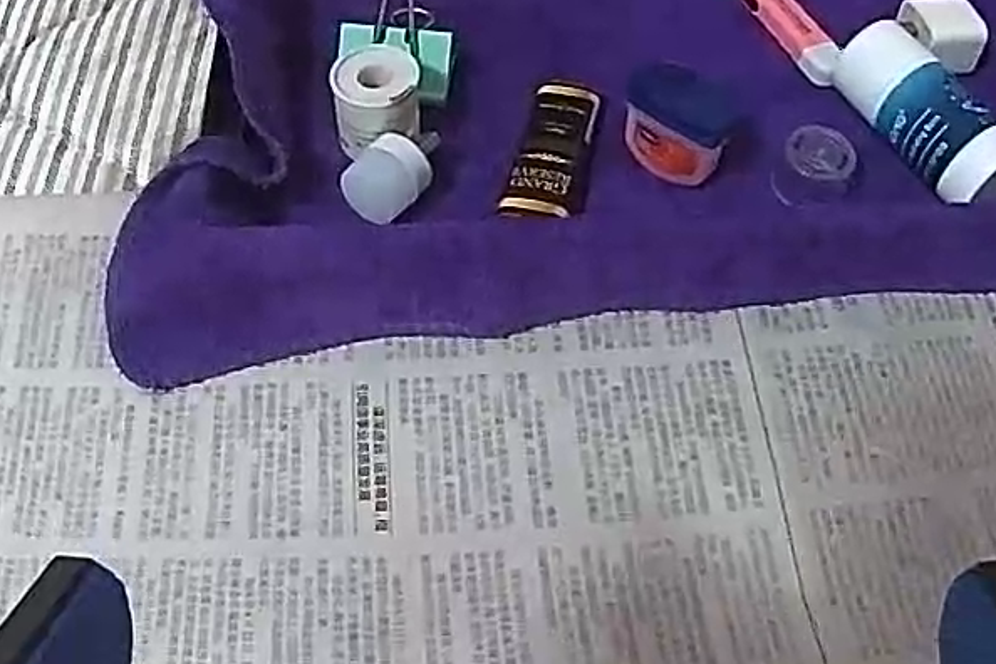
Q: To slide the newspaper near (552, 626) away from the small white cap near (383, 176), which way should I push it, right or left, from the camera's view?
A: Right.
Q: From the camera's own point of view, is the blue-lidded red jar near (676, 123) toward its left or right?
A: Right.
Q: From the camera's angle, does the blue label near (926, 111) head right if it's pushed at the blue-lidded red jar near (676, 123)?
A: No.
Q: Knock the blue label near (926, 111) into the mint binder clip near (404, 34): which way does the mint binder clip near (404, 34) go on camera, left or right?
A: Left.
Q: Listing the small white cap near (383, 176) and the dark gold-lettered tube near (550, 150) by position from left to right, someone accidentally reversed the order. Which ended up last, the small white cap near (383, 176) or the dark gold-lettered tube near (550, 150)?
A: The small white cap.
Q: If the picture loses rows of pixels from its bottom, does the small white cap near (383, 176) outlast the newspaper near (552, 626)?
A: Yes.
